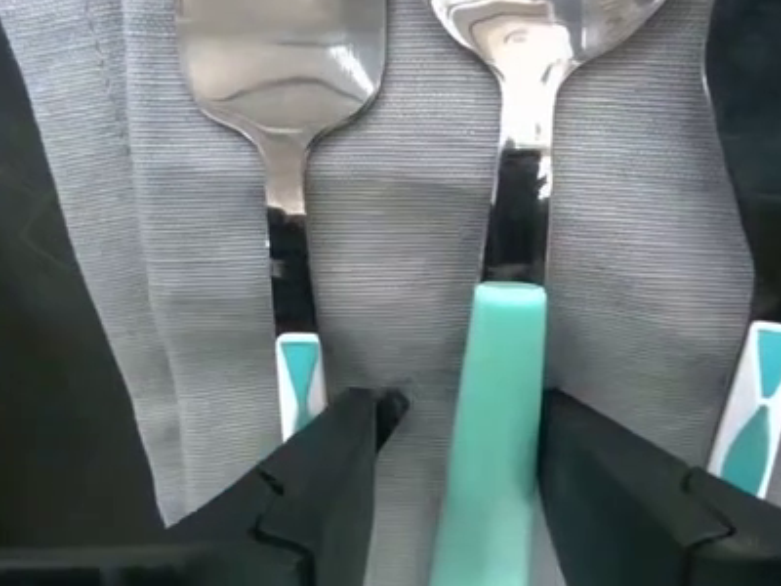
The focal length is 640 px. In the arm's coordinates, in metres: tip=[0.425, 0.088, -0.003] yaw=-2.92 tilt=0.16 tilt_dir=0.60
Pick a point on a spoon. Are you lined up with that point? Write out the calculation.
Spoon: pixel (504, 358)
Where the gripper would land: (469, 426)
Offset right in the picture ≈ 0.005 m
Offset up in the picture ≈ 0.018 m
Picture right, in the arm's axes = (cos(yaw), sin(yaw)) = (cos(-2.92), sin(-2.92)) = (-0.976, -0.220)
Picture up, in the arm's axes = (-sin(yaw), cos(yaw)) = (0.220, -0.976)
Move = offset right × picture right + offset up × picture up = 0.005 × (-0.976, -0.220) + 0.018 × (0.220, -0.976) = (-0.001, -0.019) m
Goal = tip + move = (0.425, 0.088) + (-0.001, -0.019) = (0.424, 0.069) m
Length of the move = √((-0.001)² + (-0.019)²) = 0.019 m
Lined up (within 0.02 m)? 0.019 < 0.02, so yes
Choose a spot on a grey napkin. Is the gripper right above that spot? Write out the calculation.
Grey napkin: pixel (395, 241)
Where the gripper would land: (469, 426)
Offset right in the picture ≈ -0.012 m
Offset up in the picture ≈ 0.033 m
Picture right, in the arm's axes = (cos(yaw), sin(yaw)) = (cos(-2.92), sin(-2.92)) = (-0.976, -0.220)
Picture up, in the arm's axes = (-sin(yaw), cos(yaw)) = (0.220, -0.976)
Move = offset right × picture right + offset up × picture up = -0.012 × (-0.976, -0.220) + 0.033 × (0.220, -0.976) = (0.019, -0.030) m
Goal = tip + move = (0.425, 0.088) + (0.019, -0.030) = (0.444, 0.058) m
Length of the move = √(0.019² + (-0.030)²) = 0.036 m
Lined up (within 0.02 m)? 0.036 ≥ 0.02, so no
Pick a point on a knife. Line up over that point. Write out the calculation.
Knife: pixel (768, 377)
Where the gripper would land: (469, 426)
Offset right in the picture ≈ 0.044 m
Offset up in the picture ≈ 0.017 m
Picture right, in the arm's axes = (cos(yaw), sin(yaw)) = (cos(-2.92), sin(-2.92)) = (-0.976, -0.220)
Picture up, in the arm's axes = (-sin(yaw), cos(yaw)) = (0.220, -0.976)
Move = offset right × picture right + offset up × picture up = 0.044 × (-0.976, -0.220) + 0.017 × (0.220, -0.976) = (-0.039, -0.026) m
Goal = tip + move = (0.425, 0.088) + (-0.039, -0.026) = (0.386, 0.062) m
Length of the move = √((-0.039)² + (-0.026)²) = 0.047 m
Lined up to begin with (within 0.02 m)? 0.047 ≥ 0.02, so no
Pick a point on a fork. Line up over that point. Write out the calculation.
Fork: pixel (280, 63)
Where the gripper would land: (469, 426)
Offset right in the picture ≈ -0.028 m
Offset up in the picture ≈ 0.059 m
Picture right, in the arm's axes = (cos(yaw), sin(yaw)) = (cos(-2.92), sin(-2.92)) = (-0.976, -0.220)
Picture up, in the arm's axes = (-sin(yaw), cos(yaw)) = (0.220, -0.976)
Move = offset right × picture right + offset up × picture up = -0.028 × (-0.976, -0.220) + 0.059 × (0.220, -0.976) = (0.040, -0.051) m
Goal = tip + move = (0.425, 0.088) + (0.040, -0.051) = (0.465, 0.037) m
Length of the move = √(0.040² + (-0.051)²) = 0.065 m
Lined up to begin with (within 0.02 m)? 0.065 ≥ 0.02, so no
